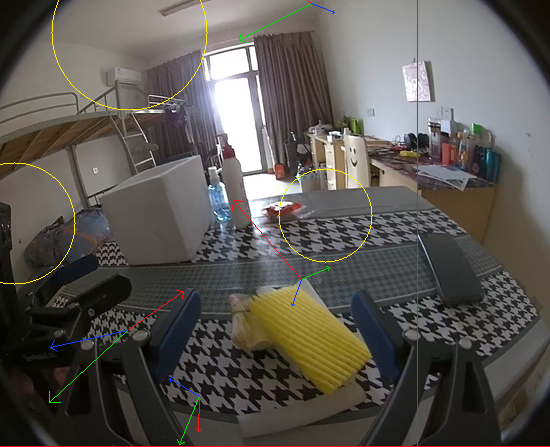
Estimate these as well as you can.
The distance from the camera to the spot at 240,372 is 17 cm.
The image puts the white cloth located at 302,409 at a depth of 13 cm.
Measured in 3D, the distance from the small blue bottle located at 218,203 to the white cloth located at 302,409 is 42 cm.
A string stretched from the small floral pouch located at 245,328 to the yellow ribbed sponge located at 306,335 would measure 6 cm.
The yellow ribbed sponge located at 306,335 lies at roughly 16 cm from the camera.
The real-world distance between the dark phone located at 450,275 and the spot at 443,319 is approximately 7 cm.
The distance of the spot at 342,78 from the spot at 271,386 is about 329 cm.
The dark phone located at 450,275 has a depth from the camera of 21 cm.
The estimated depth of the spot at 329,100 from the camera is 310 cm.
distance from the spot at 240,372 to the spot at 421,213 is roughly 47 cm
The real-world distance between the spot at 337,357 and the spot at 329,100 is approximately 395 cm.
